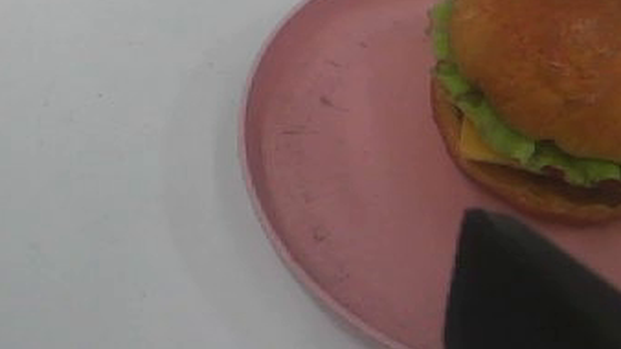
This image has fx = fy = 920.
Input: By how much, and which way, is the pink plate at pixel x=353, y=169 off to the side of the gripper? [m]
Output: Best guess: 0.077m to the right.
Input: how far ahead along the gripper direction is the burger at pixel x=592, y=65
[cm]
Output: Still 18.3cm.
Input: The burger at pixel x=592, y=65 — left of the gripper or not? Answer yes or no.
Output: No.
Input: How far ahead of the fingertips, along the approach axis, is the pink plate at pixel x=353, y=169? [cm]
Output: 24.7cm.
